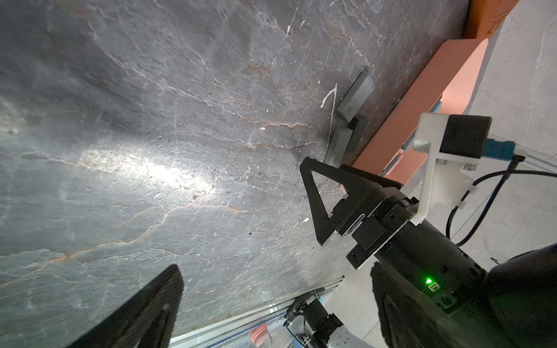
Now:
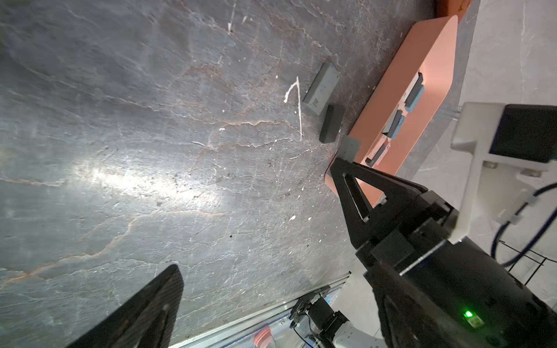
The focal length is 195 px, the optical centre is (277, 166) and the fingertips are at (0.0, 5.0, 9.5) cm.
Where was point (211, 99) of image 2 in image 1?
[259, 99]
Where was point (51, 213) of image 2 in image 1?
[100, 198]
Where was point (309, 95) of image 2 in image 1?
[344, 103]
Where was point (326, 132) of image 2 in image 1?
[349, 139]
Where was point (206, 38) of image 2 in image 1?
[266, 38]
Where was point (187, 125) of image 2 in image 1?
[233, 122]
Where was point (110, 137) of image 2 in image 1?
[165, 127]
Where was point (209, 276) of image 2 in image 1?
[224, 271]
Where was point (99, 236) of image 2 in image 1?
[137, 224]
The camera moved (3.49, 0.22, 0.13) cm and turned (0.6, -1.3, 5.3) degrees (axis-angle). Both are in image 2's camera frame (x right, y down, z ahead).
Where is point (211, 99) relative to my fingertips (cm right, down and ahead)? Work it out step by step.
Same point in image 1: (259, 99)
Lens distortion: small
With the camera's turn undone = (259, 99) rotated by (-0.6, 1.3, -5.3) degrees = (258, 103)
Shift in x = 258 - 211 = 47 px
Pixels from centre = 258 - 277 = -19 px
Depth = (focal length · move right - pixels from centre · move ahead) / shift = (195 · 3.49 - (-19) · 0.13) / 47 = (680.55 - (-2.47)) / 47 = 683.02 / 47 = 14.5 cm
Right of the camera ≈ -4.9 cm
Down from the camera ≈ -4.6 cm
From the fingertips = (right, down, depth) - fingertips = (-4.9, -4.6, 14.5) - (0.0, 5.0, 9.5) = (-4.9, -9.6, 5.0) cm
Between the fingers? no
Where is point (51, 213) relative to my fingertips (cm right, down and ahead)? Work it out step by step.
Same point in image 1: (100, 198)
Lens distortion: small
With the camera's turn undone = (100, 198) rotated by (-0.6, 1.3, -5.3) degrees = (111, 215)
Shift in x = 111 - 51 = 60 px
Pixels from centre = 111 - 277 = -166 px
Depth = (focal length · move right - pixels from centre · move ahead) / shift = (195 · 3.49 - (-166) · 0.13) / 60 = (680.55 - (-21.58)) / 60 = 702.13 / 60 = 11.7 cm
Right of the camera ≈ -13.6 cm
Down from the camera ≈ 2.6 cm
From the fingertips = (right, down, depth) - fingertips = (-13.6, 2.6, 11.7) - (0.0, 5.0, 9.5) = (-13.6, -2.4, 2.2) cm
Between the fingers? no
